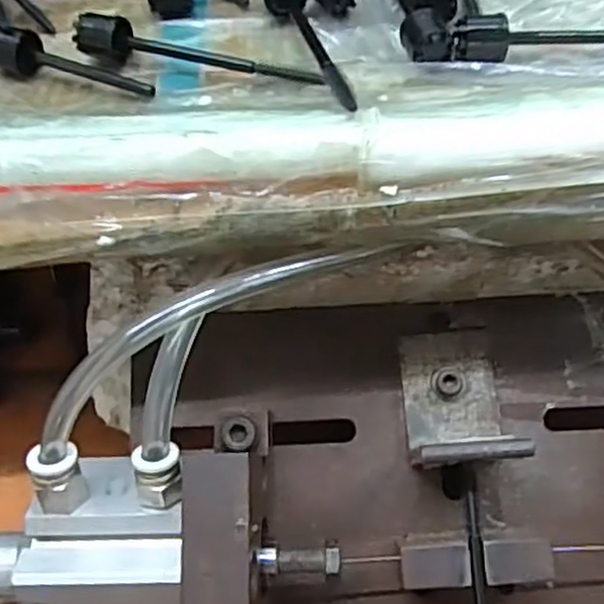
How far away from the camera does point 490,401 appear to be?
0.882 ft

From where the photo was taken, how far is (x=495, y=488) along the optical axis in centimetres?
26.7

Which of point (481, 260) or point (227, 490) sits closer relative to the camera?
point (227, 490)

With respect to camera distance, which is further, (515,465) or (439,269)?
(439,269)

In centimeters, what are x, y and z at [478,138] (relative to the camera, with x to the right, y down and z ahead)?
(5.1, -4.7, 20.3)

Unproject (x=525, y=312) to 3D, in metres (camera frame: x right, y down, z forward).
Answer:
(0.089, 0.004, 0.280)

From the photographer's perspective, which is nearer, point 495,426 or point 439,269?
point 495,426

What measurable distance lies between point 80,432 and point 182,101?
11.1 cm

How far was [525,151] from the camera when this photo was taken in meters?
0.204

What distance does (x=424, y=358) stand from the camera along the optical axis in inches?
10.77

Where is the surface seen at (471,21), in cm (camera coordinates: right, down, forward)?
(5.5, -9.1, 22.9)

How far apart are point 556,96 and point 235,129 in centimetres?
9.4

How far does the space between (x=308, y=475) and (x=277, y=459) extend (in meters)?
0.013

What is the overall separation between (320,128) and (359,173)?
17 mm

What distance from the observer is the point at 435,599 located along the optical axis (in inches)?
10.17

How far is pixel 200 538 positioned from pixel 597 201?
5.99 inches

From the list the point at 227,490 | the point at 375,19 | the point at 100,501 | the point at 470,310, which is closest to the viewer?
the point at 227,490

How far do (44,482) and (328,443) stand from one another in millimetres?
107

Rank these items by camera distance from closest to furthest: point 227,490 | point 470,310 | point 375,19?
point 227,490, point 375,19, point 470,310

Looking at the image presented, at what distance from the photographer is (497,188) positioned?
8.09 inches

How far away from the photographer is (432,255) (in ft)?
0.997

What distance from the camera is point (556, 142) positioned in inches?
7.99

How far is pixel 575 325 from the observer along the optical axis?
0.911ft
